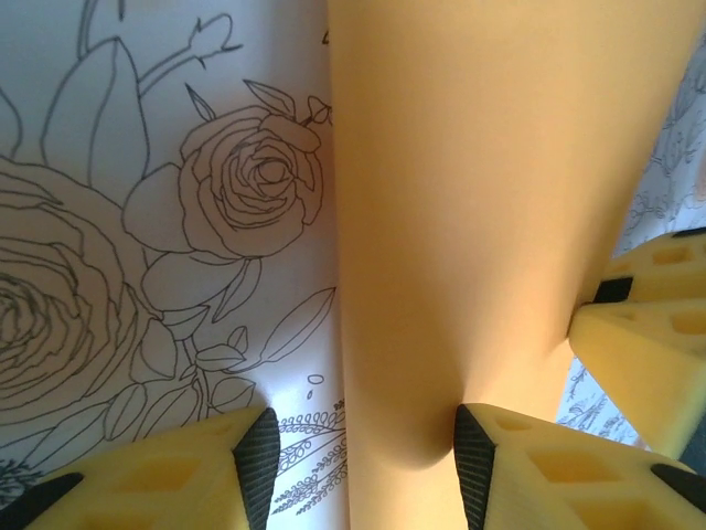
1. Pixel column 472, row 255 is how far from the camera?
8.6 centimetres
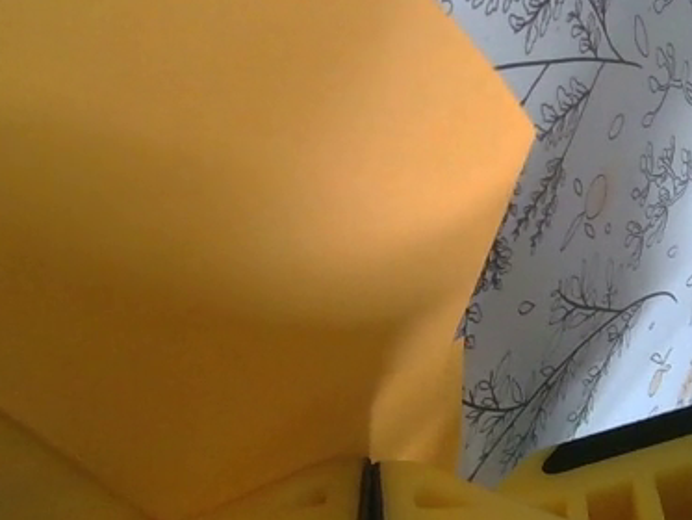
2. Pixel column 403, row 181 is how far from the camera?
8.4 centimetres
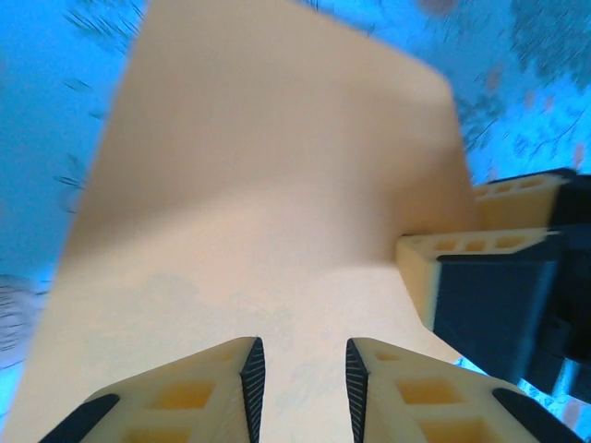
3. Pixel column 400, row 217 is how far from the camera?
19.9 centimetres
